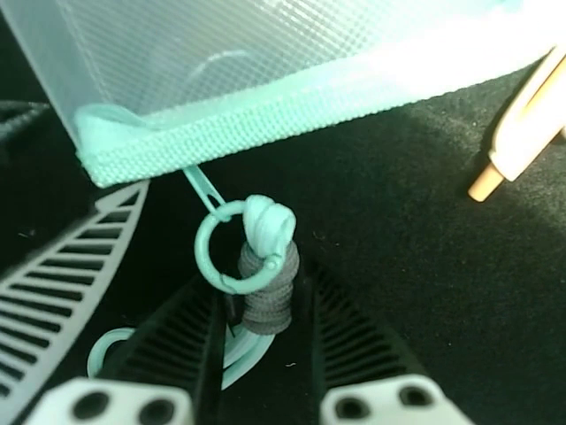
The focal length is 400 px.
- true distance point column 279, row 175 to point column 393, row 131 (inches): 1.5
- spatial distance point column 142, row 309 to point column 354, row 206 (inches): 3.8
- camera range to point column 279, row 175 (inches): 5.2
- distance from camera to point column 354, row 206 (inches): 5.4
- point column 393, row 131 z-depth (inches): 4.8
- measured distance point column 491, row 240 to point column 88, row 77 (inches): 5.5
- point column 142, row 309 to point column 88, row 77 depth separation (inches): 1.9
